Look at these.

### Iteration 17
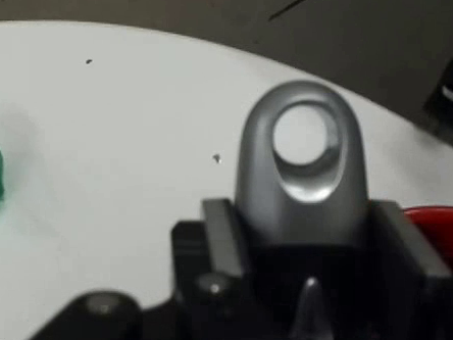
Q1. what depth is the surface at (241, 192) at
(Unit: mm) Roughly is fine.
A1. 160 millimeters


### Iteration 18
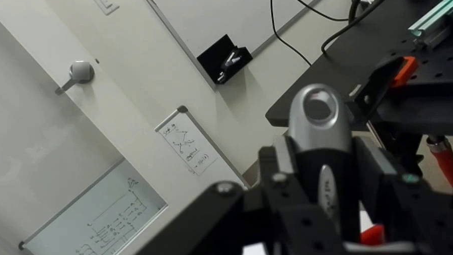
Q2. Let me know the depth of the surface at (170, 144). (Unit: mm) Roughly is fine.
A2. 1673 millimeters

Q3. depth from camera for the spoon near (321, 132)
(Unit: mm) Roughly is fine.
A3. 154 millimeters

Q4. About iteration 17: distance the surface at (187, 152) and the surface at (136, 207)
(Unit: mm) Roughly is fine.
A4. 45 millimeters

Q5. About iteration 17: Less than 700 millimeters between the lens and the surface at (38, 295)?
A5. Yes

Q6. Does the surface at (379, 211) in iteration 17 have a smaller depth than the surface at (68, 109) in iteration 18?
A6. Yes

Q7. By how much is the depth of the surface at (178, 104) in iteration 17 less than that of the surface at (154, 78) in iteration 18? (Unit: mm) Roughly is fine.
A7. 1151 millimeters

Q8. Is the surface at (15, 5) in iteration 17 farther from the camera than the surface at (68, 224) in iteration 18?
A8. No

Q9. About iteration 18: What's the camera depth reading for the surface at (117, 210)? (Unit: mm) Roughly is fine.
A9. 1668 millimeters

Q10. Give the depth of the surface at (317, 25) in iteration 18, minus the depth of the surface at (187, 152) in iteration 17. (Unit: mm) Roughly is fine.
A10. 1442 millimeters

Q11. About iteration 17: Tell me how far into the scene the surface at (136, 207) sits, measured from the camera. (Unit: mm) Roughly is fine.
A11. 444 millimeters

